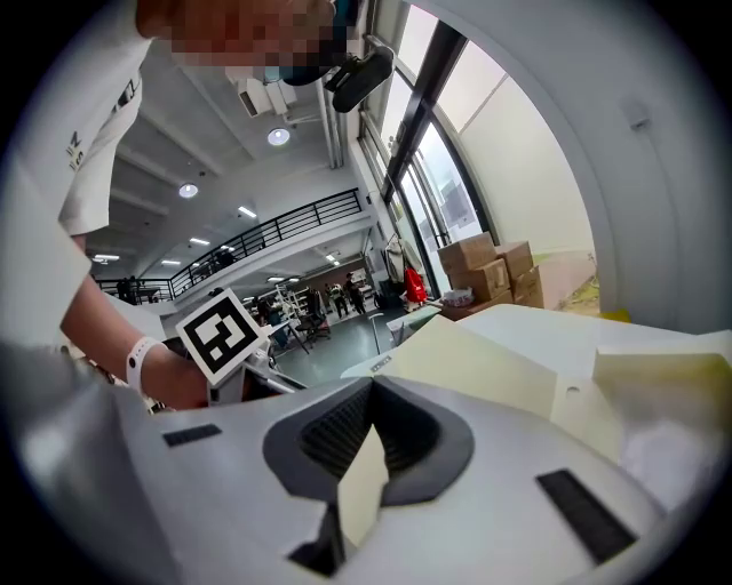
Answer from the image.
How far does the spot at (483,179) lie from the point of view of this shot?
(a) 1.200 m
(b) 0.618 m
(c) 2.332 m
a
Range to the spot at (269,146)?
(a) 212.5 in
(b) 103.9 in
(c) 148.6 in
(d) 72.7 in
c
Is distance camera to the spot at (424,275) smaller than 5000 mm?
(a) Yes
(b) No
a
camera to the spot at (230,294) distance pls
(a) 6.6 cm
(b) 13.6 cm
b
